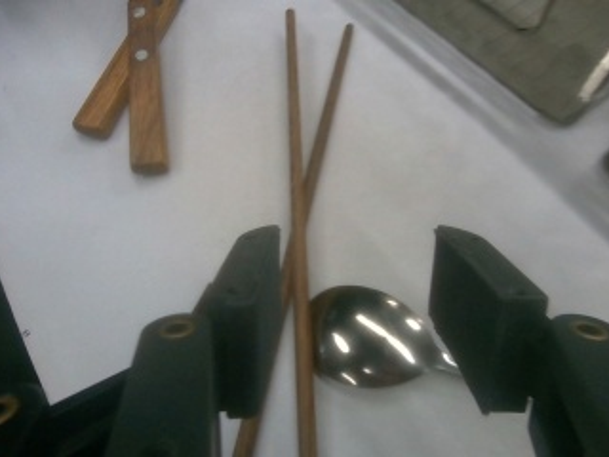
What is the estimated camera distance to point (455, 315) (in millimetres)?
86

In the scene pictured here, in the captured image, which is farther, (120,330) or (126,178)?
(126,178)

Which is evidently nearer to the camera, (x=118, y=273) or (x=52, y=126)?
(x=118, y=273)

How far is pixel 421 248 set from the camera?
0.173 metres

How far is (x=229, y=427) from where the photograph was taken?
0.488 ft

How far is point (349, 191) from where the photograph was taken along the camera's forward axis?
0.186 meters

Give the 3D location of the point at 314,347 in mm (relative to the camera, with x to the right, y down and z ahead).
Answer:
(4, 45, 157)

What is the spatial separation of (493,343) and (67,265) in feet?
0.566

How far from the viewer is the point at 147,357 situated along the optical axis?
63 mm

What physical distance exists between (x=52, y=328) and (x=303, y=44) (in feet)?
0.597

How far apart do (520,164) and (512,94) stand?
40mm

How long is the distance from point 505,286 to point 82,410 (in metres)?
0.072

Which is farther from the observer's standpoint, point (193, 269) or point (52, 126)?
point (52, 126)

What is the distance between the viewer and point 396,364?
0.153m

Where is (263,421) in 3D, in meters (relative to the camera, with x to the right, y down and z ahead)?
(-0.015, 0.070, 0.149)

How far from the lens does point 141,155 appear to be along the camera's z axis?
187mm

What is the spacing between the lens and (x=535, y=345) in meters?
0.071

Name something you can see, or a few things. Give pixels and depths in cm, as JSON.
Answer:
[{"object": "spoon bowl", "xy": [372, 337], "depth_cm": 15.8}]
